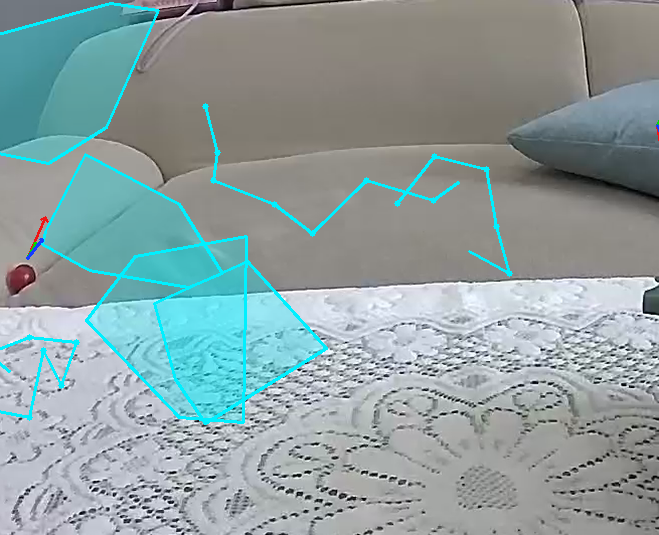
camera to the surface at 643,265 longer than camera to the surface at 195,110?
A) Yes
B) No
B
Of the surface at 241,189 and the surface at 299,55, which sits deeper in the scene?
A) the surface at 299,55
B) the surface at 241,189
A
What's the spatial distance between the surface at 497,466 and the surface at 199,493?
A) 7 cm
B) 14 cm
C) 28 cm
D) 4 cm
B
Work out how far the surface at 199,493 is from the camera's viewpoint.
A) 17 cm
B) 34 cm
B
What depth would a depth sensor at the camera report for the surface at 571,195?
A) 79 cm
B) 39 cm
A
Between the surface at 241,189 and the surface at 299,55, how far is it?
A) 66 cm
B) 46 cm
B
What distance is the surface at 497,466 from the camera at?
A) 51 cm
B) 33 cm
B
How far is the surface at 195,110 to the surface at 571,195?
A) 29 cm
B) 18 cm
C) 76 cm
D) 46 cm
C
